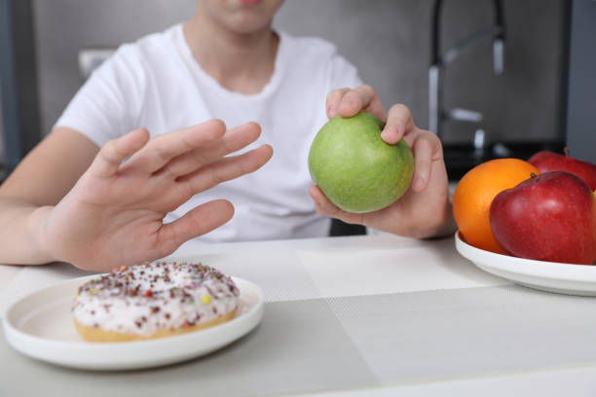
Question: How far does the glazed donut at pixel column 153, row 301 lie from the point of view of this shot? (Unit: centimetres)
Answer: 47.4 cm

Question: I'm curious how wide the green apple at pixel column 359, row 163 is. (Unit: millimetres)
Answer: 78 mm

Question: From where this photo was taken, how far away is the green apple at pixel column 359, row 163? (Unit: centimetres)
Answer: 61.0 cm

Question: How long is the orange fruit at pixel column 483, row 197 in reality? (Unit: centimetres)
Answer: 6.7 cm

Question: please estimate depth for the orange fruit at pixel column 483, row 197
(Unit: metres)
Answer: 0.615 m

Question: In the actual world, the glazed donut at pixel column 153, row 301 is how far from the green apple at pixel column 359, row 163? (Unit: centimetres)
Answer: 20.4 cm

